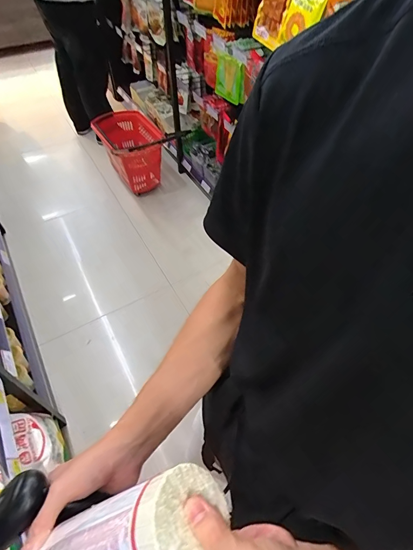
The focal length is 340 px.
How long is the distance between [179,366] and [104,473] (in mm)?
134

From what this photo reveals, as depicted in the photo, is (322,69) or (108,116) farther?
(108,116)

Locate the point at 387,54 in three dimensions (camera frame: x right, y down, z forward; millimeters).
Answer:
(101, -123, 179)

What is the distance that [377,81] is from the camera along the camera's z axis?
18.2cm

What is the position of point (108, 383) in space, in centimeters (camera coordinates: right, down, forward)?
(-42.7, 47.5, 152.1)

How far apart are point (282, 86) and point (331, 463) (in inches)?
10.74

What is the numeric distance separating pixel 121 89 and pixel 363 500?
9.276ft

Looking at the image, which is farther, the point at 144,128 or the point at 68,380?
the point at 144,128

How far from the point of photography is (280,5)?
103.2 cm

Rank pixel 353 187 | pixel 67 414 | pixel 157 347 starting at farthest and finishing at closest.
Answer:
1. pixel 157 347
2. pixel 67 414
3. pixel 353 187

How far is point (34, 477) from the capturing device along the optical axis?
0.373 metres

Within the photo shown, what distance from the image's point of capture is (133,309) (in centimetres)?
157.1

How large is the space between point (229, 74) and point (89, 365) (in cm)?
138.0

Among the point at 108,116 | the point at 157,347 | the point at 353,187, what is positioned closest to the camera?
the point at 353,187

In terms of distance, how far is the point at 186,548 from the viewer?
233 millimetres

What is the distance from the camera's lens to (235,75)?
1397mm

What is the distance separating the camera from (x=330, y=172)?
204mm

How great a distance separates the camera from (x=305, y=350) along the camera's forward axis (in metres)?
0.266

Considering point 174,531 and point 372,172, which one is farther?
point 174,531

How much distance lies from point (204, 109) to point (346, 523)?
1.776 meters

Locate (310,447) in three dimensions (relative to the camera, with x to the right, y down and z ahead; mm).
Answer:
(82, 136, 269)

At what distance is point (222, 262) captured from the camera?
5.673 feet

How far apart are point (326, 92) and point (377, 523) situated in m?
0.279
